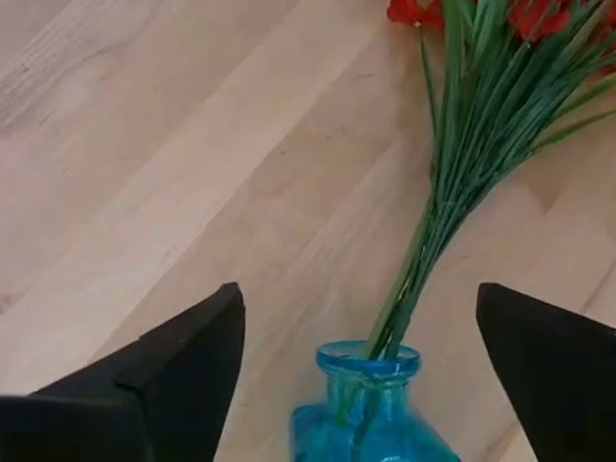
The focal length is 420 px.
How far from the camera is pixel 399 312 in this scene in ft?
0.693

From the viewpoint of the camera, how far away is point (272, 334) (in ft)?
0.716

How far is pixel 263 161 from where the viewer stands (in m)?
0.231

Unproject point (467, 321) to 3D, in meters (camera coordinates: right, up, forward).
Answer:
(0.087, -0.049, 0.224)

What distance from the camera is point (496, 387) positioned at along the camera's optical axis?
219 millimetres

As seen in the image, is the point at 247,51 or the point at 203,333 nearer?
the point at 203,333

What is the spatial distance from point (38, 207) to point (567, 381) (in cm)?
24.2

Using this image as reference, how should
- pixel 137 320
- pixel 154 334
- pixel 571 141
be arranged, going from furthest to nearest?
pixel 571 141 > pixel 137 320 > pixel 154 334

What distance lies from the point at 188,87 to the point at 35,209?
10.3 centimetres

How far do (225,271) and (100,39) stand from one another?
148mm

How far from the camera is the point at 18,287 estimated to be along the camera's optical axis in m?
0.215

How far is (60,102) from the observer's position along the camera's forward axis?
0.230 meters

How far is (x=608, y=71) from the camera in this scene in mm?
240

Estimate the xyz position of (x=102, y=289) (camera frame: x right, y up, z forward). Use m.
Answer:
(-0.105, -0.030, 0.217)

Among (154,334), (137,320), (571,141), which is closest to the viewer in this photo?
(154,334)

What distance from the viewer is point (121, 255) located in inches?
8.66

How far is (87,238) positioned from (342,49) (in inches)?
6.88

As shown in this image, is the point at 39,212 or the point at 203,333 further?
the point at 39,212

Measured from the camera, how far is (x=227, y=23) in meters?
0.241

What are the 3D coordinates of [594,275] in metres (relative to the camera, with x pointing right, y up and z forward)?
(0.163, -0.025, 0.231)

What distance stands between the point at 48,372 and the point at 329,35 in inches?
9.23

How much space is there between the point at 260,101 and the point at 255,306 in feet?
0.370
